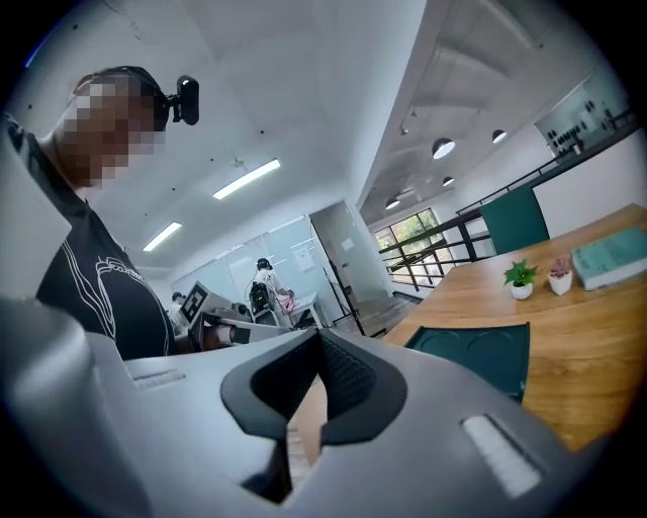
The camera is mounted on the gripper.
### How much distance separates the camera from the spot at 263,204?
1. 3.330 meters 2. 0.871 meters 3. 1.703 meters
1

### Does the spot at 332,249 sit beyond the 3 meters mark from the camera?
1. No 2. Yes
2

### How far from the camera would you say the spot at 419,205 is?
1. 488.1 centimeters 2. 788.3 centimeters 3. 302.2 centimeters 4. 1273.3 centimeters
1

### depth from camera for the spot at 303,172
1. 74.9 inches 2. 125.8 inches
2

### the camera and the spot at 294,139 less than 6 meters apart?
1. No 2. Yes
2

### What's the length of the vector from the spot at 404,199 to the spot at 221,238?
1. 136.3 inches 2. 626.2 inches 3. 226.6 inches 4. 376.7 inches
3

